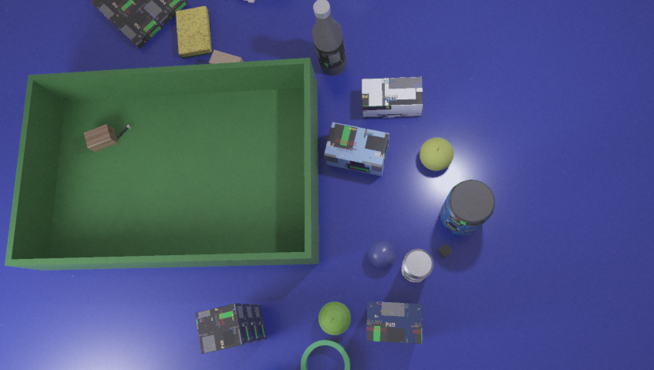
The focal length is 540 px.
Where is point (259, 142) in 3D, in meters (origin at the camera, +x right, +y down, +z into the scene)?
(-0.147, -0.093, 1.174)

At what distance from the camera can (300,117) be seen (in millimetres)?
1177

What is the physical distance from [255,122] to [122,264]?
40.3 cm

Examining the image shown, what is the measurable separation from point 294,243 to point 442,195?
32.1 cm

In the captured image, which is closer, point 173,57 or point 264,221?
point 264,221

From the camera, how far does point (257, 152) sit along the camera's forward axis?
1.169 metres

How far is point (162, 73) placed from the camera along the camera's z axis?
1113mm

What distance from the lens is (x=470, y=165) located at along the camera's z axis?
1116mm

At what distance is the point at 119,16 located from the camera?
126.3 cm

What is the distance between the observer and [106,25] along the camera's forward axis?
1286 mm

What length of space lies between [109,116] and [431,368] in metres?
0.882

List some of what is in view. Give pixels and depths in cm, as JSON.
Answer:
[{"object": "can", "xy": [417, 265], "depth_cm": 94.9}, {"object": "box", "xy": [356, 149], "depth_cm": 107.4}, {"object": "jar", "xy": [467, 206], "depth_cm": 95.2}]

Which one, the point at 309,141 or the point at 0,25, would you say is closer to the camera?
the point at 309,141

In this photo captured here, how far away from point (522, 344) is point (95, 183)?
3.121ft

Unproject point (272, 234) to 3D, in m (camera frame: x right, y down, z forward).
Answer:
(-0.113, 0.104, 1.124)

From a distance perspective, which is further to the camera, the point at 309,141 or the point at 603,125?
the point at 603,125

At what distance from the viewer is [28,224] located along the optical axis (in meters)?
1.101

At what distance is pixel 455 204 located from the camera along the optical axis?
0.955 metres
